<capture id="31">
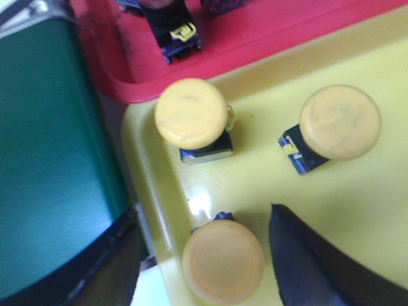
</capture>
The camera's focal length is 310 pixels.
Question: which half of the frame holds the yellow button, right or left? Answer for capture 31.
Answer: right

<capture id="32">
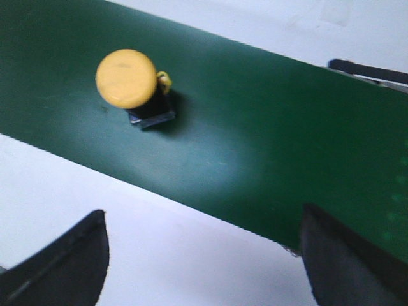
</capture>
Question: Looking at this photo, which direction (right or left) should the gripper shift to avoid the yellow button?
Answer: right

